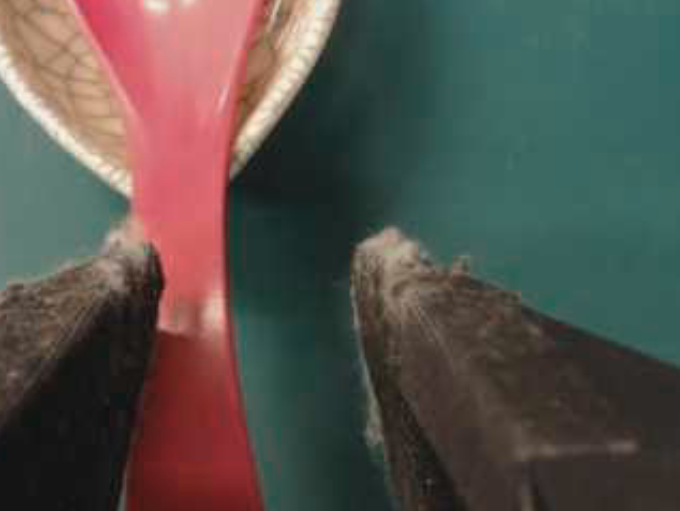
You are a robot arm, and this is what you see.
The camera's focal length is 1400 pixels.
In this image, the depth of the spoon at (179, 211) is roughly 20 centimeters.
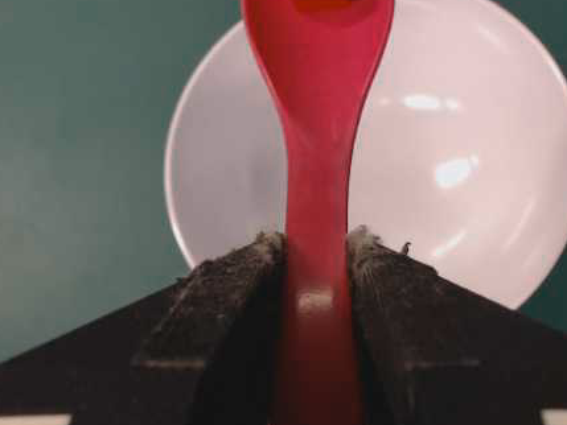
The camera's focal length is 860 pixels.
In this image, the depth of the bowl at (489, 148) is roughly 36 centimeters.
